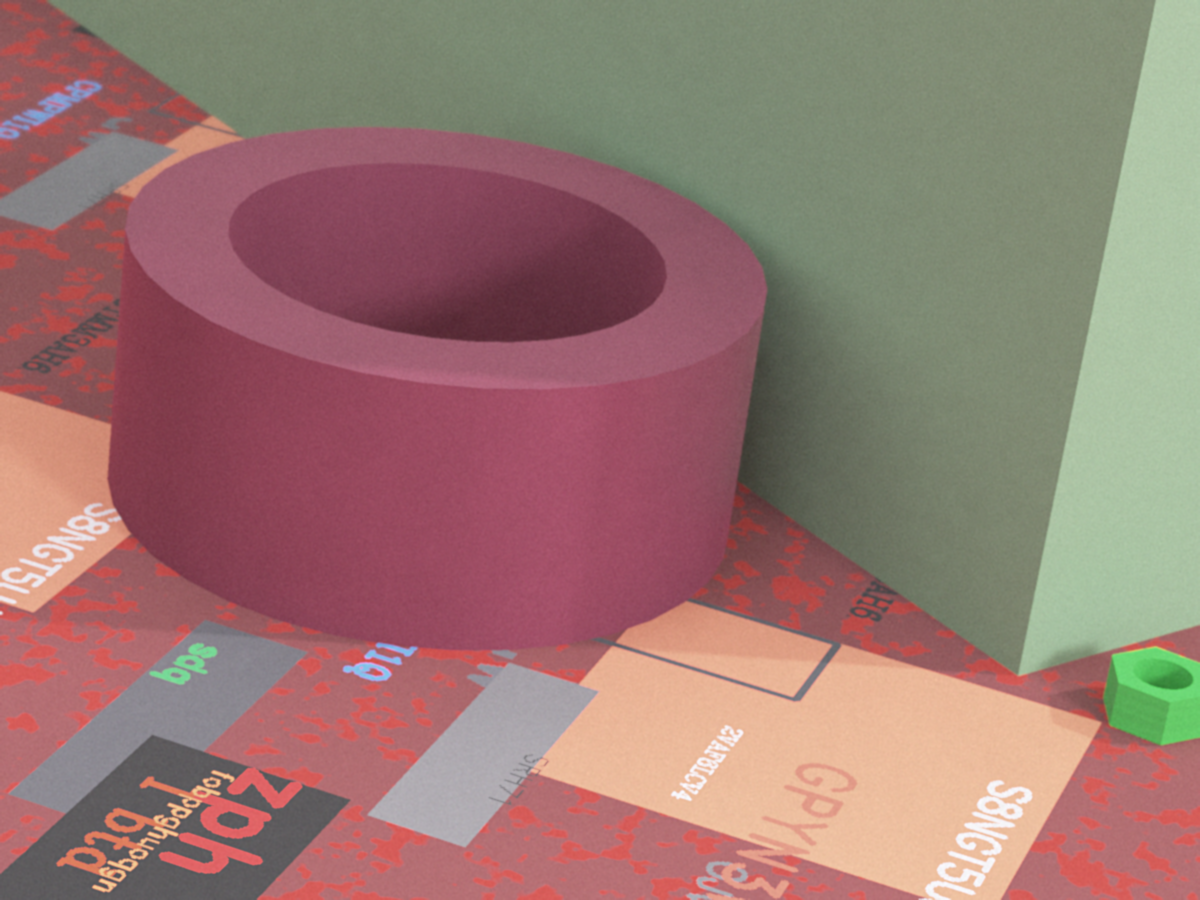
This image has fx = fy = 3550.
sensor-to-point at <929, 687> distance: 59.4 cm
the point at <858, 52> camera distance: 60.7 cm
estimated 3D distance, the point at <917, 371> to the nut located at <1154, 695>: 7.0 cm
true distance the point at <293, 551> to the point at <745, 392>: 8.4 cm
measured depth of the nut located at <1154, 695>: 58.3 cm
